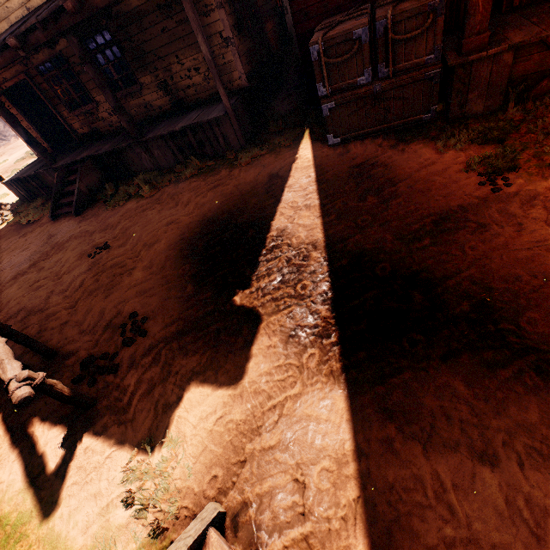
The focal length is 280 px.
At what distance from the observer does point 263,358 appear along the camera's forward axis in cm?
305

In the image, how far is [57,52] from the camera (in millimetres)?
8242

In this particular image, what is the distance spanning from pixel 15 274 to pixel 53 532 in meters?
6.59

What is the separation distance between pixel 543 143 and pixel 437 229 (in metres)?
2.15

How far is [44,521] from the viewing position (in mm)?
2621

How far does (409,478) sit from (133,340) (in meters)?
3.54

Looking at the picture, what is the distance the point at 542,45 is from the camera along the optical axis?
13.6 feet

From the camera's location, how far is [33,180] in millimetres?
10234

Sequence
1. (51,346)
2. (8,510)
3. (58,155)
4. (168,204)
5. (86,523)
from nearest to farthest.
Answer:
1. (86,523)
2. (8,510)
3. (51,346)
4. (168,204)
5. (58,155)

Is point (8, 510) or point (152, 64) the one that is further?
point (152, 64)

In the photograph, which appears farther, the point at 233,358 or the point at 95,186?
the point at 95,186

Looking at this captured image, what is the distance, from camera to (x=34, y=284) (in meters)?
6.04

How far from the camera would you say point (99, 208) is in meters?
7.98

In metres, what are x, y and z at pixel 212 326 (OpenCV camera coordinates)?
(-0.81, 0.66, 3.57)

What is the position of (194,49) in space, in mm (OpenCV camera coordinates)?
(-2161, -6066, 7395)

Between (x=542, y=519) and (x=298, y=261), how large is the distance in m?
3.06

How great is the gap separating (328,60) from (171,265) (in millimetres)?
4560

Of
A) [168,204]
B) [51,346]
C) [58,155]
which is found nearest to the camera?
[51,346]

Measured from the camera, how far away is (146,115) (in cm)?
914

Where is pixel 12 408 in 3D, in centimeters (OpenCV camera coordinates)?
(-360, 183, 377)

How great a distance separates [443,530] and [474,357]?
1.30 m

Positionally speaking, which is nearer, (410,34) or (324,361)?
(324,361)

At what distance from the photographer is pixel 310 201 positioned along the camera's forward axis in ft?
15.7
